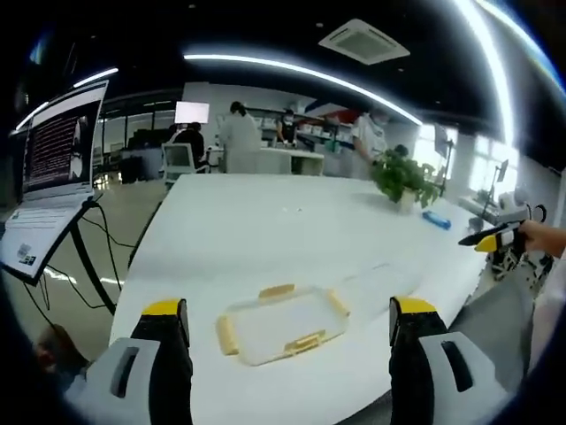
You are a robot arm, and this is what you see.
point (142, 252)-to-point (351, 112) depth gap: 4877 mm
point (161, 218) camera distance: 494 mm
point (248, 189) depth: 851 mm
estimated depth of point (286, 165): 1302 mm
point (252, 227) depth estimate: 526 mm
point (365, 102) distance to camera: 4717 mm
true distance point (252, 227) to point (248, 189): 365 mm
